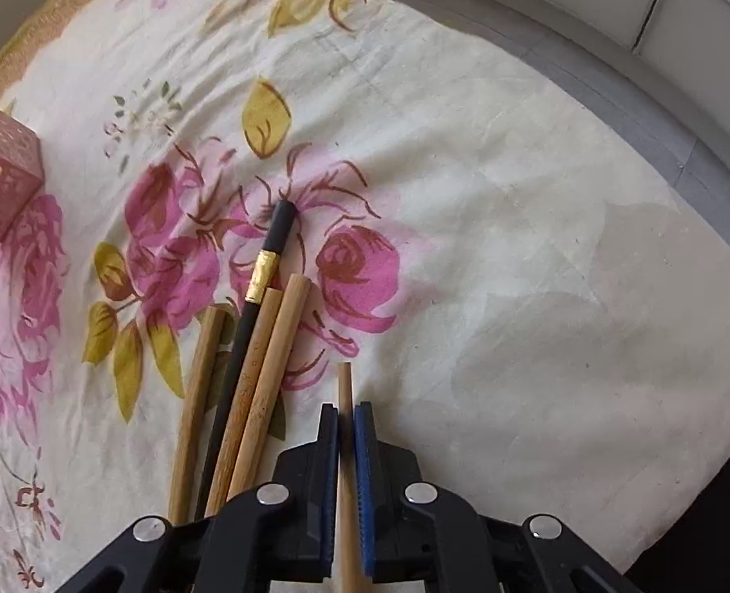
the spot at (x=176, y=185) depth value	16.7 centimetres
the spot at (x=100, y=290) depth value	16.5 centimetres
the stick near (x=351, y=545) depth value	11.6 centimetres
